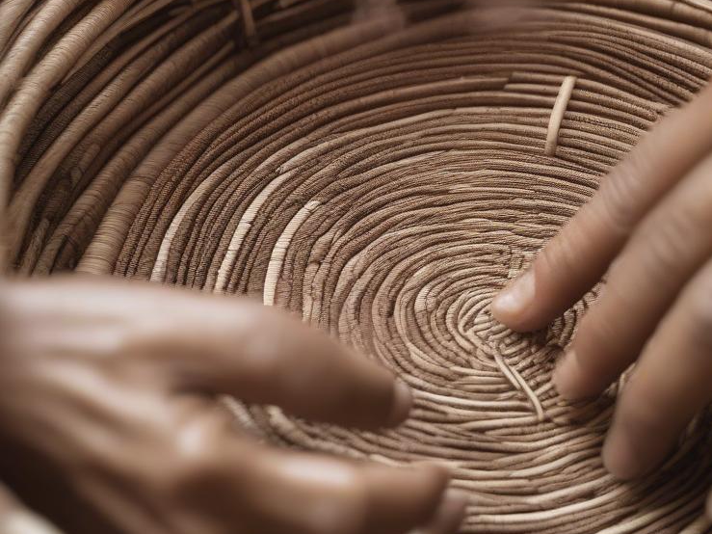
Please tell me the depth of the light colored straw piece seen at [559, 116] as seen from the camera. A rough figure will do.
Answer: Maybe 43 centimeters.
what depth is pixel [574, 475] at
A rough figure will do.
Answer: It's about 35 centimeters away.
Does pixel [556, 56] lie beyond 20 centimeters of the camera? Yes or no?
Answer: yes
